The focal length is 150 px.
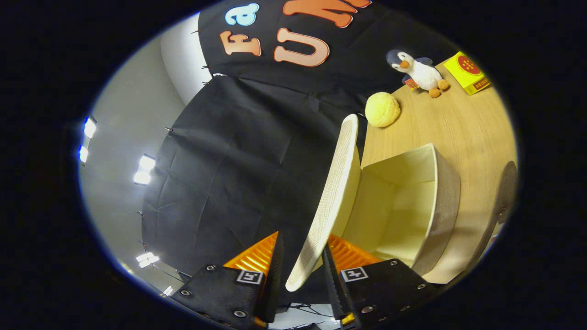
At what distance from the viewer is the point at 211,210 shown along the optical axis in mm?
802

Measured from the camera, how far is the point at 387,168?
303mm

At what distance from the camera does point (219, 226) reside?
79.3 cm

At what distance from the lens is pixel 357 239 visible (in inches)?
11.96

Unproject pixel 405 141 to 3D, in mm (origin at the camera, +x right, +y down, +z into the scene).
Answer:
(378, -118, 425)

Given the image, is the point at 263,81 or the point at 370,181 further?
the point at 263,81

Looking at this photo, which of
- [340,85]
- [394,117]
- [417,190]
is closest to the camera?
[417,190]

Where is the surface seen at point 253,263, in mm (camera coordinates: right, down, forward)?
(-31, 73, 81)

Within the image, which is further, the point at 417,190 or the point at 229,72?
the point at 229,72

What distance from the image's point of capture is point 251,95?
0.98m

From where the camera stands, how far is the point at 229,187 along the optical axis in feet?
2.81

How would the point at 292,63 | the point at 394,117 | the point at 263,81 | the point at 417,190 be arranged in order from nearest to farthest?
1. the point at 417,190
2. the point at 394,117
3. the point at 292,63
4. the point at 263,81

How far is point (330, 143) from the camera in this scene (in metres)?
1.05

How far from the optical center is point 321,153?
40.11 inches

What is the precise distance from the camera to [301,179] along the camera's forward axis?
0.95m

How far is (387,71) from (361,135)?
0.63 m

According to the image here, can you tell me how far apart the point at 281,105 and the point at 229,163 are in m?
0.60

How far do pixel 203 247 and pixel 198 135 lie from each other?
883 millimetres

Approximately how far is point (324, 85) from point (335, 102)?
17.2 cm

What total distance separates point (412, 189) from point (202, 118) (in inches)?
50.69

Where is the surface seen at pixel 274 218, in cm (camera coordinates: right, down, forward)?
(-14.5, 33.7, 87.6)

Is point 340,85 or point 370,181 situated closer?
point 370,181

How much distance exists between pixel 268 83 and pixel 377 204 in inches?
47.56
